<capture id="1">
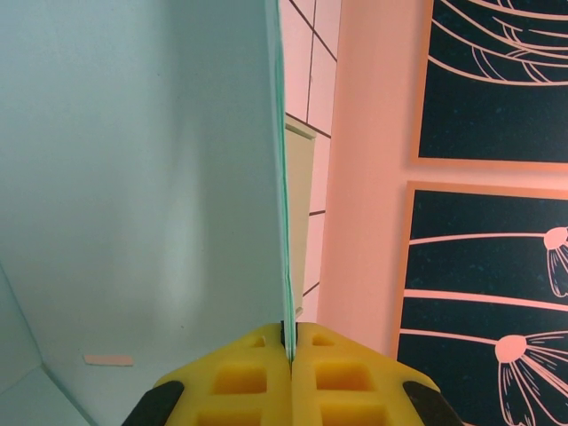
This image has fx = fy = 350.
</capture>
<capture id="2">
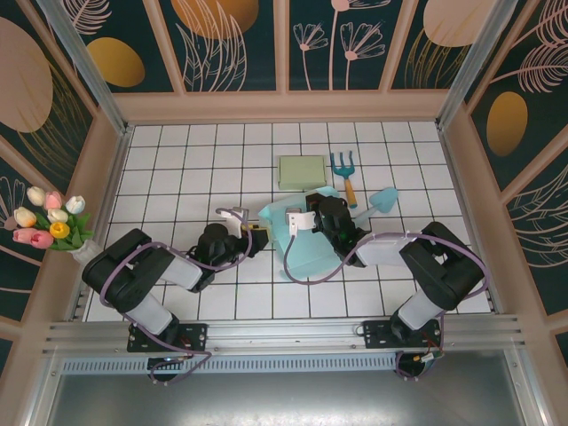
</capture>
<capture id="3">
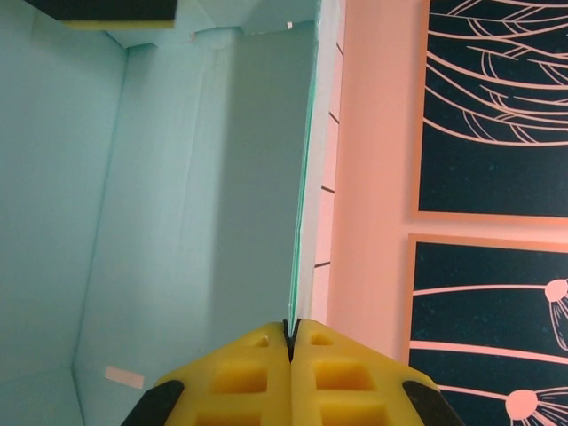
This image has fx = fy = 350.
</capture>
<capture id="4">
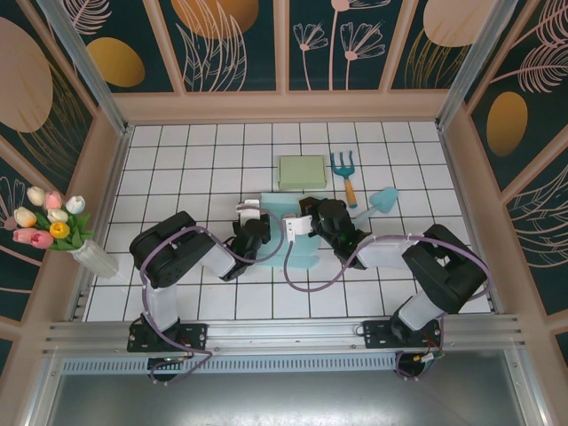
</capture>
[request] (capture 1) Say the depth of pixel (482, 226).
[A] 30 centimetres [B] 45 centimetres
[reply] [B]
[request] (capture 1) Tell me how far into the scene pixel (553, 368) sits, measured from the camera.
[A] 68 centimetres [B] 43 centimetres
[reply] [B]
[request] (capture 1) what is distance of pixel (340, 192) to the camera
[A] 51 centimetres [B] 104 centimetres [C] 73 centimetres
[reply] [A]
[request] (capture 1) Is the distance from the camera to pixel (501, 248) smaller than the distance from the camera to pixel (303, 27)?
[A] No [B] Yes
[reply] [A]
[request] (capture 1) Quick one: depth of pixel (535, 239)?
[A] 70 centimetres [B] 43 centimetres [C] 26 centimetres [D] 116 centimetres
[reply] [B]
